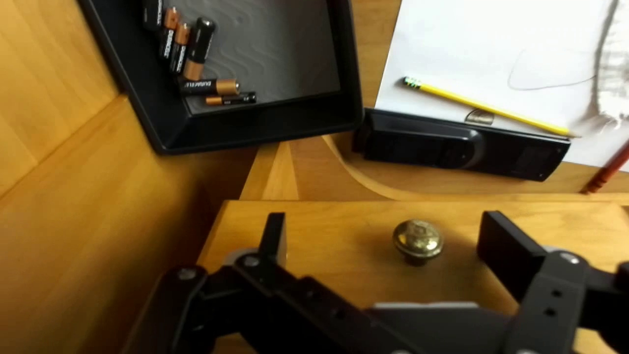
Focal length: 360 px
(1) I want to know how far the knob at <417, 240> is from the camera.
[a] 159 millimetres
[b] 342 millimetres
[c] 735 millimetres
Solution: a
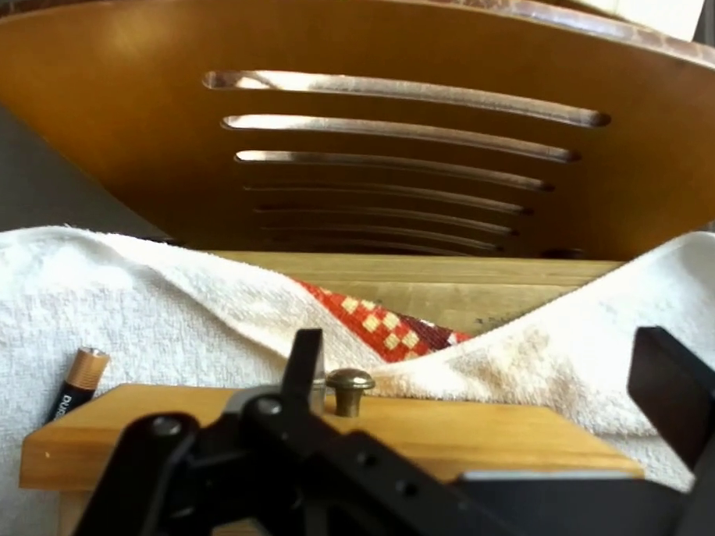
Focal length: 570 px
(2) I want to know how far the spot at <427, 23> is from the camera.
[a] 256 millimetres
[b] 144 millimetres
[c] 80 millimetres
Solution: a
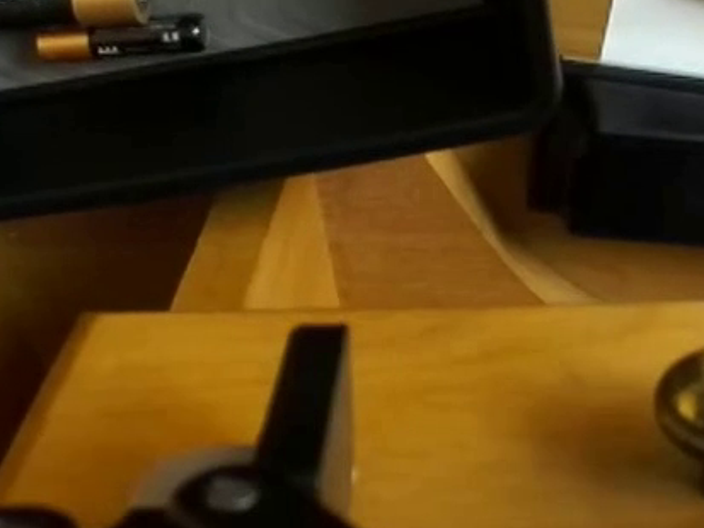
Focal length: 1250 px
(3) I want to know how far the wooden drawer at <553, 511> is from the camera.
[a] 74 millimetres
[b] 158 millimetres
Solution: b
